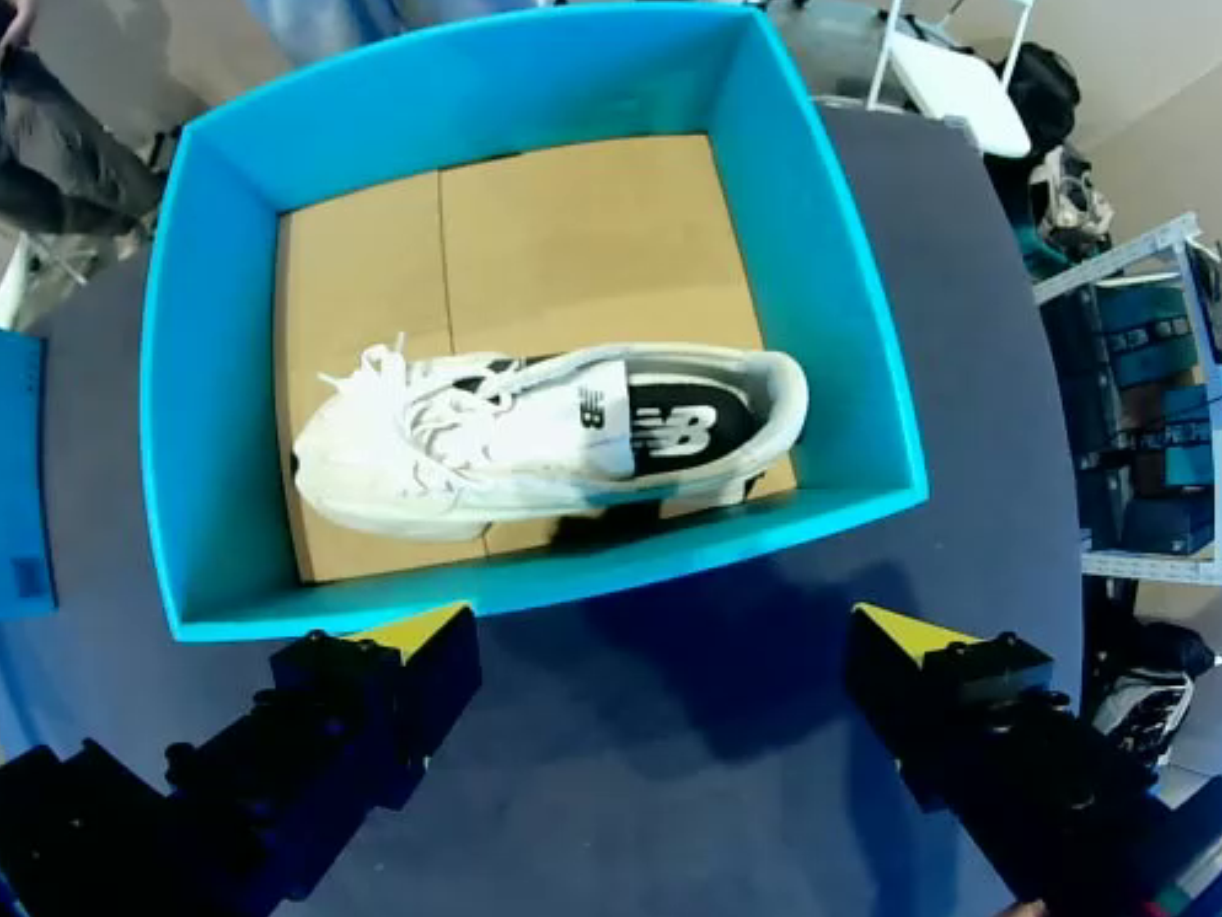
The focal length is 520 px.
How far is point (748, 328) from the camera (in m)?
0.355
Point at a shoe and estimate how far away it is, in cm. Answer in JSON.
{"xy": [441, 448], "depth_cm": 23.4}
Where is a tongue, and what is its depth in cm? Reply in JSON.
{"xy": [571, 424], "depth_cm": 22.7}
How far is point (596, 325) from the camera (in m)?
0.339
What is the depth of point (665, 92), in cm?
31.0
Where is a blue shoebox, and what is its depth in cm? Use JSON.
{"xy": [490, 89], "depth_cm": 26.6}
